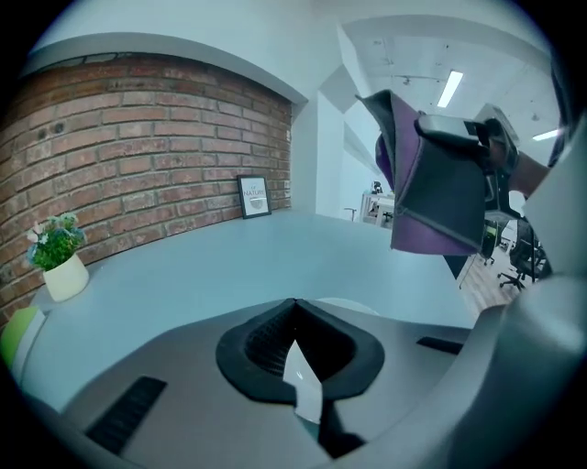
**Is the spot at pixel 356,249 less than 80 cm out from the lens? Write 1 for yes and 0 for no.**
1

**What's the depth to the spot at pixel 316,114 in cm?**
64.7 cm

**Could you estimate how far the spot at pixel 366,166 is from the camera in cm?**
257.9 cm

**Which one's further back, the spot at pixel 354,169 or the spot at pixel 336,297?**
the spot at pixel 354,169

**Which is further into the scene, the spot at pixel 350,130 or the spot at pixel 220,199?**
the spot at pixel 350,130

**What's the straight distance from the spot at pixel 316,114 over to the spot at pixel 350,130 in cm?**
80.5 cm

